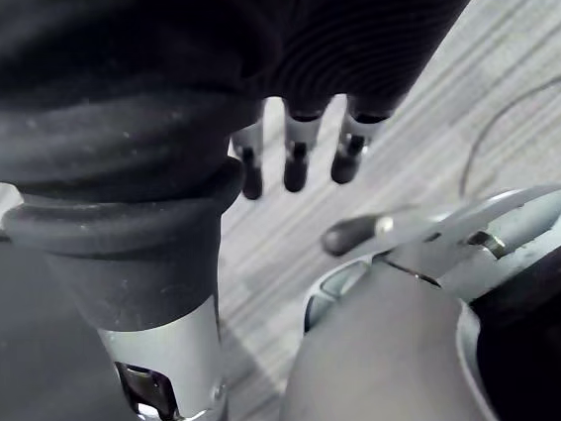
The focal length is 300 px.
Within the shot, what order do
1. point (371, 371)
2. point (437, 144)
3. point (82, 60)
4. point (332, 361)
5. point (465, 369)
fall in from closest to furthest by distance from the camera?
point (82, 60), point (465, 369), point (371, 371), point (332, 361), point (437, 144)

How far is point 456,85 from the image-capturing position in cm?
53.3

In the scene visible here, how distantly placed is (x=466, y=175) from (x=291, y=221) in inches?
12.43

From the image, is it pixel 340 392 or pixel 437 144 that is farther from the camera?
pixel 437 144

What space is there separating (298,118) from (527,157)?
0.557 m

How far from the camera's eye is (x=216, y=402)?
0.082m

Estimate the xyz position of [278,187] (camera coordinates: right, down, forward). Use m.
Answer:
(-0.004, -0.045, 0.606)

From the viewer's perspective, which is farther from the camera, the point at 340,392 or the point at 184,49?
the point at 340,392

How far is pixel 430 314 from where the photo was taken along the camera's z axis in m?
0.122

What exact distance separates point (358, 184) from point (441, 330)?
0.478m

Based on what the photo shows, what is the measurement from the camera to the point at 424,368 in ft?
0.312

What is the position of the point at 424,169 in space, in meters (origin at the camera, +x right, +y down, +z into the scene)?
(0.255, -0.071, 0.543)

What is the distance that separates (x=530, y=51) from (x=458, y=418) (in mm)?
642

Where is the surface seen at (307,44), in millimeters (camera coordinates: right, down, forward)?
(6, -37, 70)

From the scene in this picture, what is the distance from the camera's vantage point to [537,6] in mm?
509

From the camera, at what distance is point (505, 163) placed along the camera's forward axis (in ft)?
1.691

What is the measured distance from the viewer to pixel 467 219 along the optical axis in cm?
19.3

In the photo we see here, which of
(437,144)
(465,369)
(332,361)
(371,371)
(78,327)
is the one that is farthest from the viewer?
(437,144)

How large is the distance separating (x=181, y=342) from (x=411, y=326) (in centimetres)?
9.8

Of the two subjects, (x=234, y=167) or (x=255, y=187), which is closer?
(x=234, y=167)

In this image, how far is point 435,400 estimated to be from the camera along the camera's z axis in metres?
0.087

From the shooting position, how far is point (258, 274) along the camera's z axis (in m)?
0.613

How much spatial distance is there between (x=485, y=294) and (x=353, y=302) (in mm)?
68
